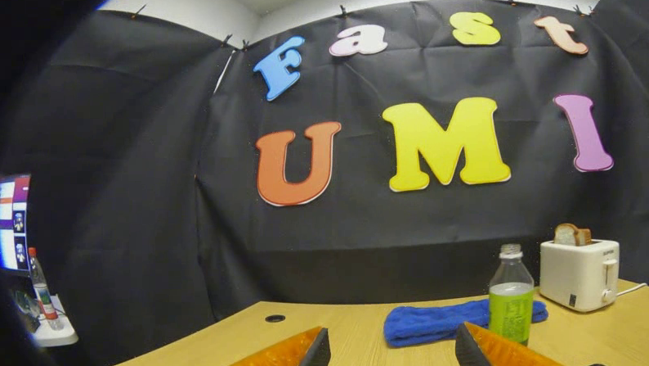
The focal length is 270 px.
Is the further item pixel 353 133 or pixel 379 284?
pixel 353 133

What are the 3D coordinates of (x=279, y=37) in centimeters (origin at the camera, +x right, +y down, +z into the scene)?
(-28.2, -83.4, 112.2)

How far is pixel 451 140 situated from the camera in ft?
2.162

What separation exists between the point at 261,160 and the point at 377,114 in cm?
42.8

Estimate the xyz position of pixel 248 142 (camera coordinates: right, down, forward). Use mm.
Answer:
(-294, -180, 958)

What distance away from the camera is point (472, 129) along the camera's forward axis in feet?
2.101

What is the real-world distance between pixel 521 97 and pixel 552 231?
48.0cm

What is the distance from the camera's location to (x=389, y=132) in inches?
29.49

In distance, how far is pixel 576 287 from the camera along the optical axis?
27.7 centimetres

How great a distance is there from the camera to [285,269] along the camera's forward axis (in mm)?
750

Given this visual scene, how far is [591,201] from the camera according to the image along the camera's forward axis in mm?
451

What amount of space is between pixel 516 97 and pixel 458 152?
308mm

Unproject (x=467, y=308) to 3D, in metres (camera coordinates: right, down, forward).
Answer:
(0.282, 0.286, 0.411)

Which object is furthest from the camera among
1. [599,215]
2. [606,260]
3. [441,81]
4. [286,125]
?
[286,125]

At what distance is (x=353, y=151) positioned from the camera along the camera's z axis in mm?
783

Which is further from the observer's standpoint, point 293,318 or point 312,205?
point 312,205

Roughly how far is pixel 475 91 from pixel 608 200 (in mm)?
571

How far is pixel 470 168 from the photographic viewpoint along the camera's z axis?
61.9 cm

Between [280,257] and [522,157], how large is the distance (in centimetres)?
78.4

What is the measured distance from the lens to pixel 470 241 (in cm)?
57.0

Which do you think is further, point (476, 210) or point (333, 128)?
point (333, 128)

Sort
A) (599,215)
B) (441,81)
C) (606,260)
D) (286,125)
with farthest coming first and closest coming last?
1. (286,125)
2. (441,81)
3. (599,215)
4. (606,260)

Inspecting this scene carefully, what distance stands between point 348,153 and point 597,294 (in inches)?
30.14
